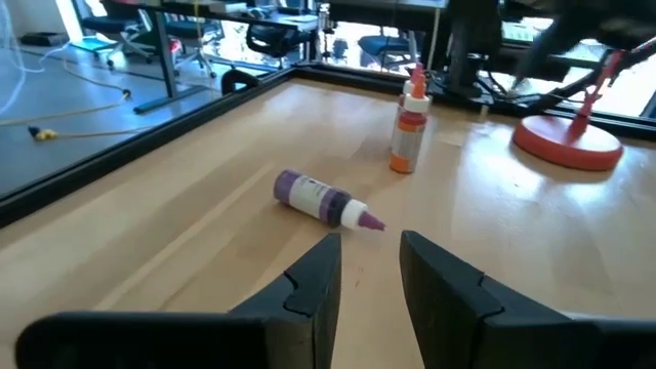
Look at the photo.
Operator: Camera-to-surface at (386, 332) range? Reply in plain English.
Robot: The distance from the camera to the surface at (386, 332) is 0.238 m.
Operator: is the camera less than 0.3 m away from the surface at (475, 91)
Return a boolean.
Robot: False
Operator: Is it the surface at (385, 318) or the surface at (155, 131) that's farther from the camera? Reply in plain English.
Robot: Comparing the surface at (385, 318) with the surface at (155, 131), the object at greater depth is the surface at (155, 131).
